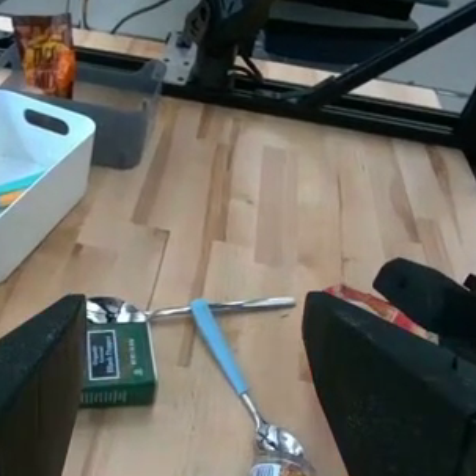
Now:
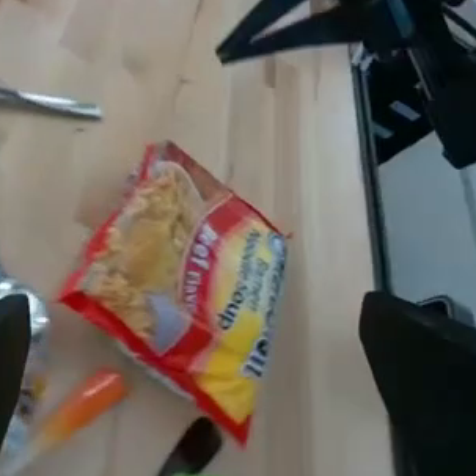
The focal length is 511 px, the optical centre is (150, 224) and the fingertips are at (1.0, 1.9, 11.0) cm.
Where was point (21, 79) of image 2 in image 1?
[238, 292]
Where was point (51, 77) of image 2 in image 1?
[255, 285]
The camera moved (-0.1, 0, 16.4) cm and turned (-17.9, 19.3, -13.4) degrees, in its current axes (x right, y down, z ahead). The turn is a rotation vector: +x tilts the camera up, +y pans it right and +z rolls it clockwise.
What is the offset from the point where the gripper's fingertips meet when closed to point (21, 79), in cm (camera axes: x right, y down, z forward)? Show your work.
Same point in image 1: (238, 292)
Lens distortion: small
Without the rotation = (238, 292) rotated by (17.9, -19.3, 13.4) degrees = (65, 129)
Shift in y = 129 - 79 = 50 px
Pixels from centre = 129 - 224 = -95 px
Depth = (focal length * move down - pixels from centre * move ahead) / shift = (511 * 0 - (-95) * 16.4) / 50 = (0 - (-1558)) / 50 = 1558 / 50 = 31.2 cm
Right of the camera = (x - centre x) * depth / focal length = (21 - 150) * 31.2 / 511 = -7.9 cm
Down from the camera = (y - centre y) * depth / focal length = (79 - 224) * 31.2 / 511 = -8.9 cm
Offset = (right, down, depth) - fingertips = (-7.9, -8.9, 31.2) - (1.0, 1.9, 11.0) = (-8.9, -10.8, 20.2) cm
Is that point where the fingertips would close? no
